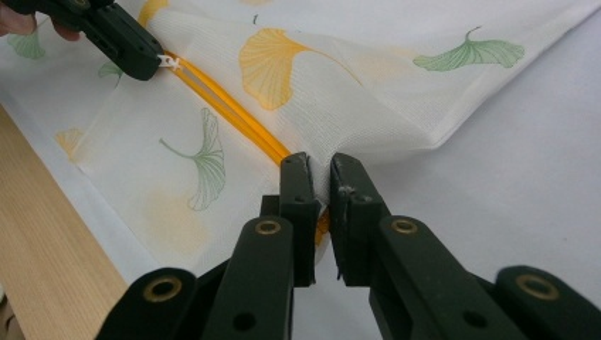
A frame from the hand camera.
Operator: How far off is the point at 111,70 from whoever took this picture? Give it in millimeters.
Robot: 238
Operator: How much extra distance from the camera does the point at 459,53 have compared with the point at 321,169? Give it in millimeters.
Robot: 70
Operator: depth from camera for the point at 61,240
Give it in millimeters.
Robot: 212
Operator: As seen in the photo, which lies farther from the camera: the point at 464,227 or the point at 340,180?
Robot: point at 464,227
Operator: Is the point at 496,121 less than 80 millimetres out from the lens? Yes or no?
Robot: No.
